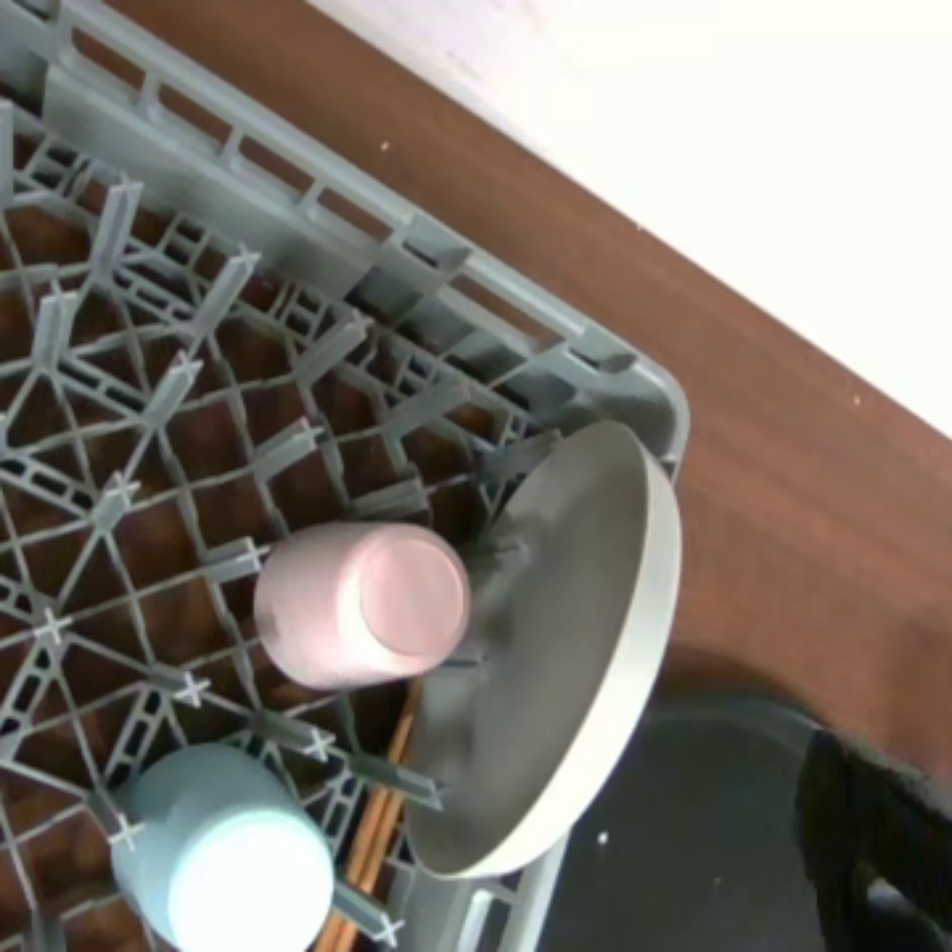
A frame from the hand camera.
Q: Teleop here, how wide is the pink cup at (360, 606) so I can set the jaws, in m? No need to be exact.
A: The real width of the pink cup at (360, 606) is roughly 0.06 metres.
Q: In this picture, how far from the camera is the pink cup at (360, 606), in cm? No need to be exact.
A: From the viewpoint of this photo, the pink cup at (360, 606) is 32 centimetres away.
